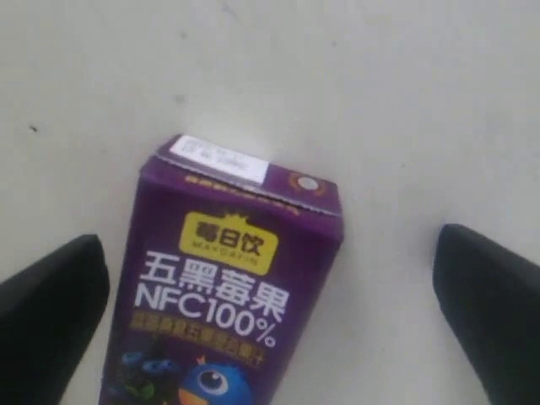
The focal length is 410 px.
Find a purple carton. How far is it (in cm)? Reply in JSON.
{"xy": [234, 240], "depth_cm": 10.5}
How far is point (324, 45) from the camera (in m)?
0.12
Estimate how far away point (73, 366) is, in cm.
9.5
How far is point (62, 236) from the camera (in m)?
0.15
